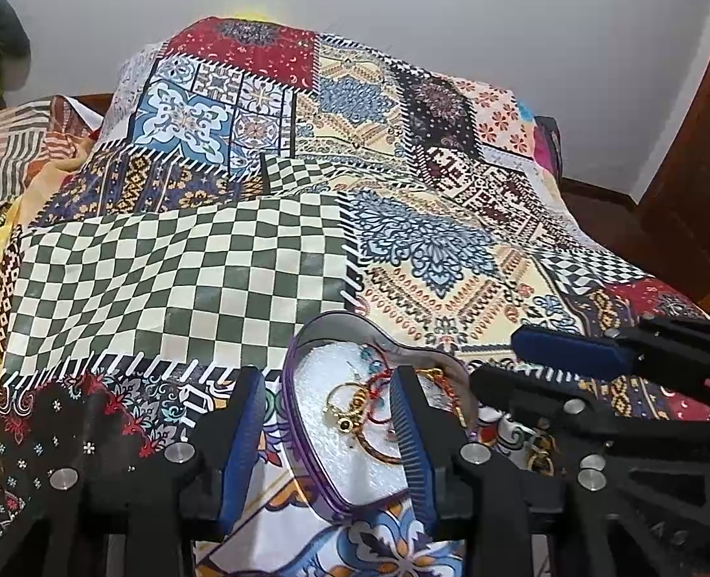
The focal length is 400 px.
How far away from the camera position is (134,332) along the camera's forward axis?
0.179 meters

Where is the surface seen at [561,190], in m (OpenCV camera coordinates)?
(1.033, -0.473, 1.743)

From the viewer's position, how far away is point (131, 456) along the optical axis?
158 millimetres

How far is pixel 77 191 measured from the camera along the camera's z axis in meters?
0.327

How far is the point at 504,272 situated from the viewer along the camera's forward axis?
278 millimetres

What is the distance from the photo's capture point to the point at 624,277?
39.0 cm

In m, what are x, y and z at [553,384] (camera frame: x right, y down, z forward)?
(0.072, 0.034, 0.128)

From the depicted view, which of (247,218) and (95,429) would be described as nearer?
(95,429)

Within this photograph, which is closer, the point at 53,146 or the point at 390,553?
the point at 390,553

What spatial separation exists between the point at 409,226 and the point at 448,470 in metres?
0.226

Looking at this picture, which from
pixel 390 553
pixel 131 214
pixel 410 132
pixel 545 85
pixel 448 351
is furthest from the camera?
pixel 545 85

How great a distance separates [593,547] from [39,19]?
1670 mm

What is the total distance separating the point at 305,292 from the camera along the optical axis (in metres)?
0.229

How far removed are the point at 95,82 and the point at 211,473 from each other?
1.547m

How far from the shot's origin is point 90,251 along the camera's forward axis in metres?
0.234

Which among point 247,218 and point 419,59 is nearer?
point 247,218

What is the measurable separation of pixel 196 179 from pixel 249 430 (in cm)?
36.0

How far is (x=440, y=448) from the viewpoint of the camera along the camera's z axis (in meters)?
0.081

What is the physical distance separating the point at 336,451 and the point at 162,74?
490mm

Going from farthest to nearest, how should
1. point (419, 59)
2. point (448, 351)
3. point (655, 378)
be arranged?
point (419, 59), point (448, 351), point (655, 378)

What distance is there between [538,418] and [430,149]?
498 mm

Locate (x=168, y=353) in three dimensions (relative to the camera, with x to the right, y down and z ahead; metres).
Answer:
(-0.096, 0.034, 0.187)

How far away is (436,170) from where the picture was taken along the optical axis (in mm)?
541
